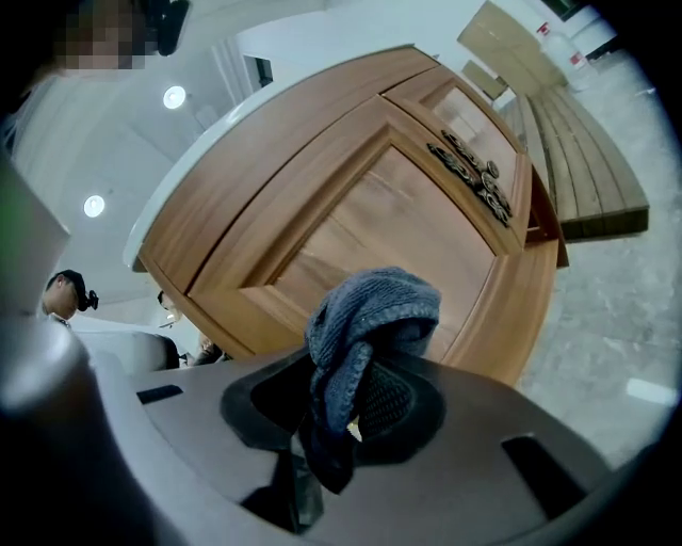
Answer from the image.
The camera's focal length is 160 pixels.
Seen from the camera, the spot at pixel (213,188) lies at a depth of 10.2 cm.
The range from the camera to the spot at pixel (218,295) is 10.4 cm.
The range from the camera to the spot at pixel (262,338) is 10.9 cm.
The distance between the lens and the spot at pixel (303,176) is 11.4 cm.
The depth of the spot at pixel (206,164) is 10.0 cm.
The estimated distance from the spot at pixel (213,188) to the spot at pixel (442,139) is 23.6 cm.
